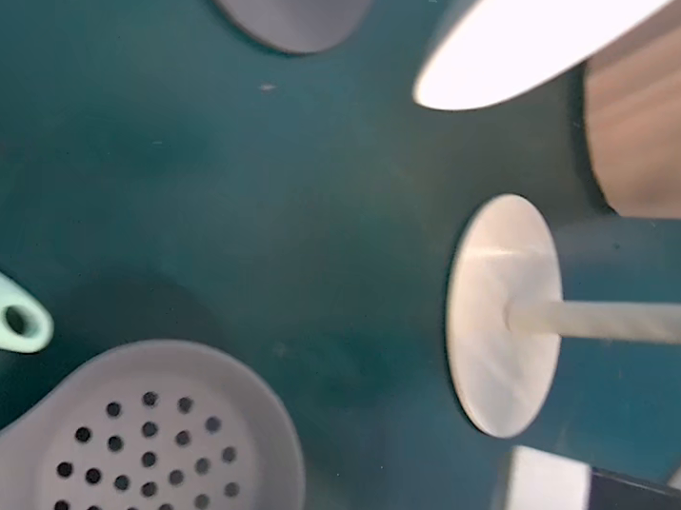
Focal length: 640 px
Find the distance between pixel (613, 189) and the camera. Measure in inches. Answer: The camera is 21.1 in from pixel (613, 189).
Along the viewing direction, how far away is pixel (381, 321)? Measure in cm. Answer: Maybe 34.1 cm.
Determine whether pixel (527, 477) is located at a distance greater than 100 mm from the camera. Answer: yes
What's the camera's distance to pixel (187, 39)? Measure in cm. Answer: Roughly 24.2 cm.
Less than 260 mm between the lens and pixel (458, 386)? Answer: no
